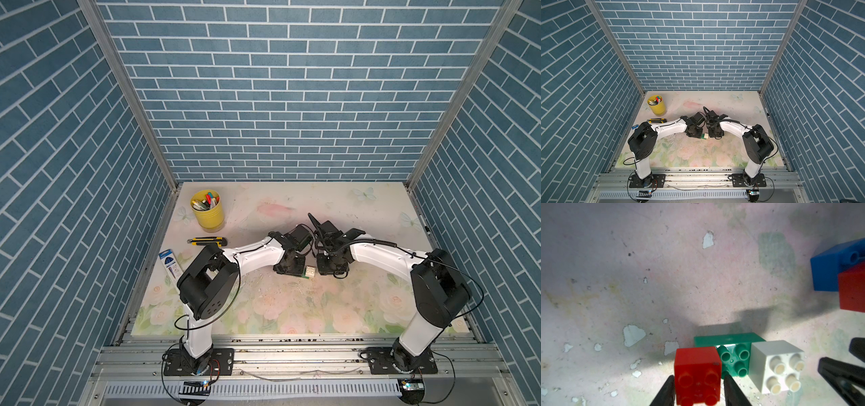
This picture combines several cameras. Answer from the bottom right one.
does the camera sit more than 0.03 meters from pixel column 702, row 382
yes

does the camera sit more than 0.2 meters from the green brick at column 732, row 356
no

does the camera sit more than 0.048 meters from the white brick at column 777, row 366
yes

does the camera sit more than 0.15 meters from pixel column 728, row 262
no

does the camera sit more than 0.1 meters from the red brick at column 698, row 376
no

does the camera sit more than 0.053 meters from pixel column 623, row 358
yes

